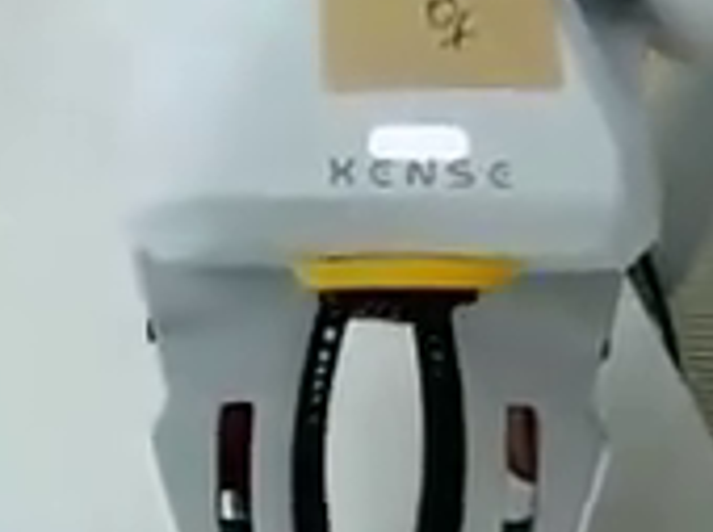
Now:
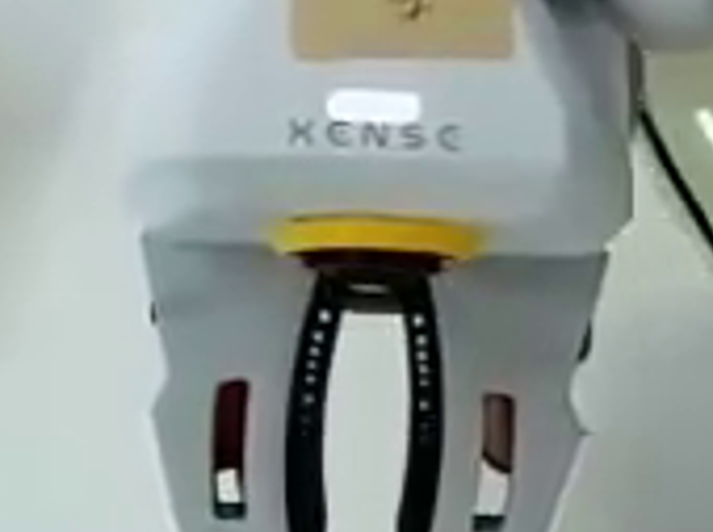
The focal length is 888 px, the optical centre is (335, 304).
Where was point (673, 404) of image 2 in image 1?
hidden
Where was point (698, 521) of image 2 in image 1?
hidden
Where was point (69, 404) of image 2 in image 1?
out of view
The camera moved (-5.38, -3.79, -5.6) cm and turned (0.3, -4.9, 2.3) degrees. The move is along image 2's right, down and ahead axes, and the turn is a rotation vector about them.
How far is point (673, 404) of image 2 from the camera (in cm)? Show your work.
Match in image 1: hidden, so can't triangulate
Depth by eye ≈ 36.6 cm
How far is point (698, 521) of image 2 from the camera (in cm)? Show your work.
Match in image 1: hidden, so can't triangulate
Depth by eye ≈ 32.3 cm
